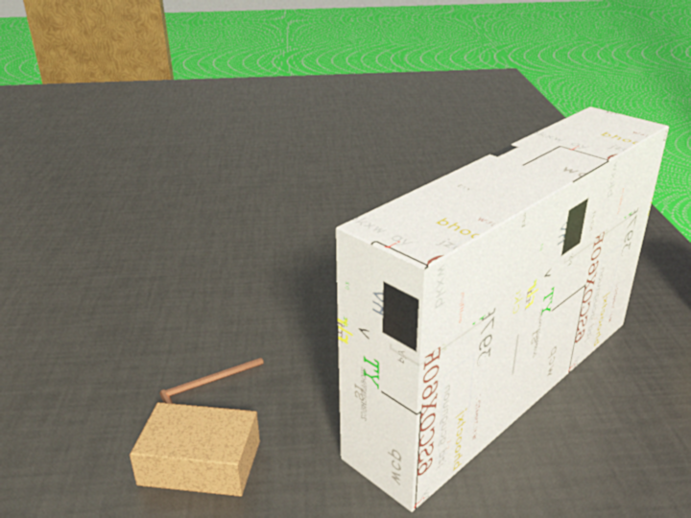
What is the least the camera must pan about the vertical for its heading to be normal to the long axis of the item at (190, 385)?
About 29°
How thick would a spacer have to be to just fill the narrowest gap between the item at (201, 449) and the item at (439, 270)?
About 5.4 cm
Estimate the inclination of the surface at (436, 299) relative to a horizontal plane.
About 90°
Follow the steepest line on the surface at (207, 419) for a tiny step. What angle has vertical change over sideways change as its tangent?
About 0°
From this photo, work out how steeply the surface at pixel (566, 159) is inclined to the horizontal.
About 0°
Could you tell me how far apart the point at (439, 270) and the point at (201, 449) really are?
About 18.4 cm
